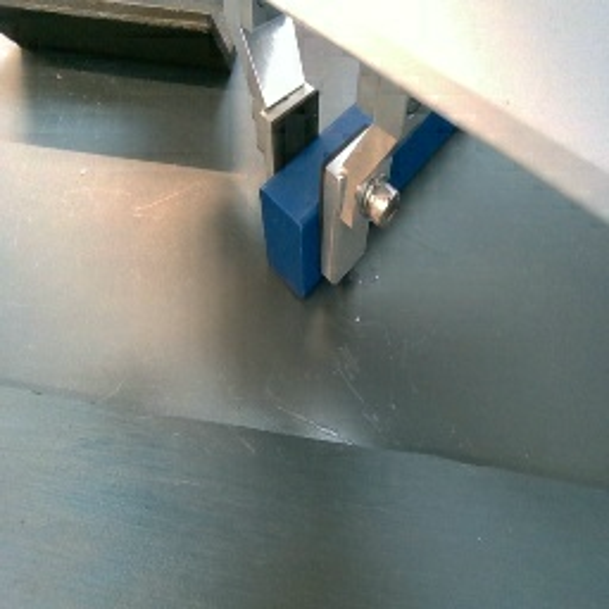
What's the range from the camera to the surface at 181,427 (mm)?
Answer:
112 millimetres.
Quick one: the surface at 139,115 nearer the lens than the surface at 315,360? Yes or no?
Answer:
No.
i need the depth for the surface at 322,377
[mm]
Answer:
137 millimetres.
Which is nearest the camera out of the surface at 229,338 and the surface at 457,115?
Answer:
The surface at 457,115.
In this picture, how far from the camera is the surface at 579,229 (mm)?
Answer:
166 millimetres.
